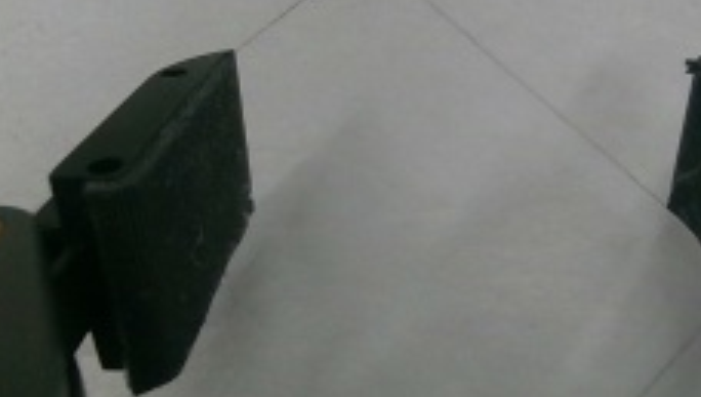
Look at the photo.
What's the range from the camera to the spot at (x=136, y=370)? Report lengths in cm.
8.2
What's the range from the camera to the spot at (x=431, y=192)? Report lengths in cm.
11.5
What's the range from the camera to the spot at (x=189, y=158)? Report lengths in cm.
8.5
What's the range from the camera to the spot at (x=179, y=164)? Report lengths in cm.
8.2
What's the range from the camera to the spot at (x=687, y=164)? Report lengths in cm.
10.1
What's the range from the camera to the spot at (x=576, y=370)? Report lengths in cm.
10.3
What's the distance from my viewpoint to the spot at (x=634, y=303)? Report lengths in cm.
10.5
